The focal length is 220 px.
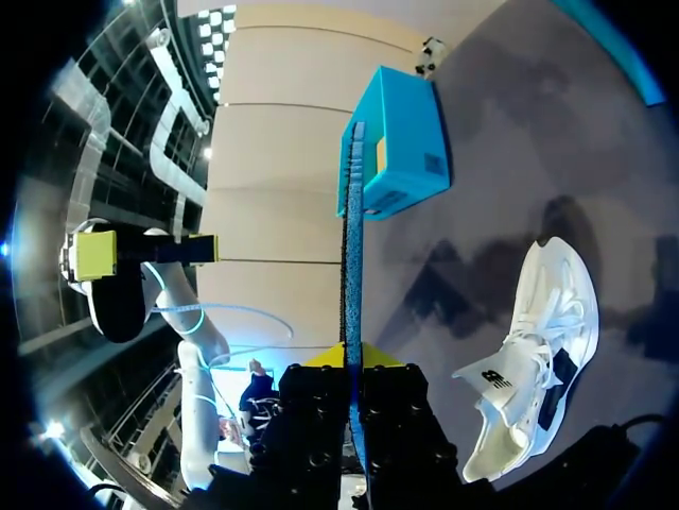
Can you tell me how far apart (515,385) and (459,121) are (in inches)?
17.30

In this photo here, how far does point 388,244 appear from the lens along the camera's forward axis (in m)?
0.658

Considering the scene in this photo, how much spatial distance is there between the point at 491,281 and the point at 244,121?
7.112 ft

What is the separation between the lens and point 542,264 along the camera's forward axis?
0.547 feet

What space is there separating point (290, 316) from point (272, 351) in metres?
0.416

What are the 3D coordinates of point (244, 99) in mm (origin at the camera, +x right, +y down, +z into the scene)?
(-1000, -1471, 1450)

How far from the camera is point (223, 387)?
1399 millimetres

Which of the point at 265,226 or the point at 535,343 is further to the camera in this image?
the point at 265,226

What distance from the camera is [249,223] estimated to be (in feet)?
5.756

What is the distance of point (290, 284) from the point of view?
73.30 inches

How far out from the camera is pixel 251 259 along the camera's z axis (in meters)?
1.760

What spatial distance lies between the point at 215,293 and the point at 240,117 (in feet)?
5.283

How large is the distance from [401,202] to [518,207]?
29.9 centimetres

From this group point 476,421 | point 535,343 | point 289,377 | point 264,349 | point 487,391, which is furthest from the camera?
point 264,349

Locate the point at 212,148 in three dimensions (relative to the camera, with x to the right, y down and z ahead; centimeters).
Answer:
(-129.7, -103.3, 154.7)

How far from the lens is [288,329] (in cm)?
189.3

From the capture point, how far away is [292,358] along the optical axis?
1.947 m

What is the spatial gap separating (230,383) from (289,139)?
7.052 ft

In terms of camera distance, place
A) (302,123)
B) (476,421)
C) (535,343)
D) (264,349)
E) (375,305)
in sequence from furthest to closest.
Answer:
(264,349) → (302,123) → (375,305) → (476,421) → (535,343)

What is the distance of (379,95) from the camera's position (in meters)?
0.462

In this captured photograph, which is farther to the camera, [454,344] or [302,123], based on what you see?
[302,123]

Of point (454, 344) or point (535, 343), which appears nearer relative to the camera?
point (535, 343)

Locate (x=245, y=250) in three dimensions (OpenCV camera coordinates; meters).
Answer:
(-0.928, -0.094, 1.743)
